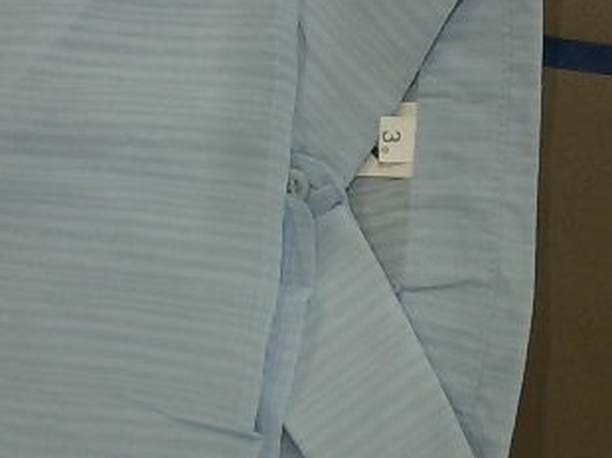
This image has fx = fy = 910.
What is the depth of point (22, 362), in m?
0.317
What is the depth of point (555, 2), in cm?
29.7
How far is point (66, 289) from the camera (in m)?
0.318
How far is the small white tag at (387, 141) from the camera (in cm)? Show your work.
Physical span ≈ 2.0 cm
Edges: (385, 175), (389, 116)
Span in the image = √((389 − 385)² + (175 − 116)²) = 59 px
Distance from the camera = focal length × physical span ÷ span in the image = 910 × 2.0 ÷ 59 = 30.8 cm
